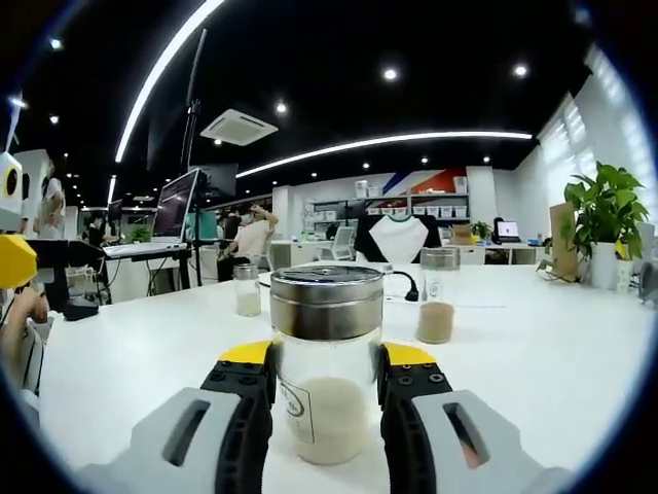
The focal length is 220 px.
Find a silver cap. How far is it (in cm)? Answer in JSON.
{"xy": [319, 303], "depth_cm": 7.8}
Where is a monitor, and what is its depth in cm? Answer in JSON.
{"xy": [175, 201], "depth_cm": 60.2}
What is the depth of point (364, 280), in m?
0.083
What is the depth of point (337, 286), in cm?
7.8
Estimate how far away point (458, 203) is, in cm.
422.9
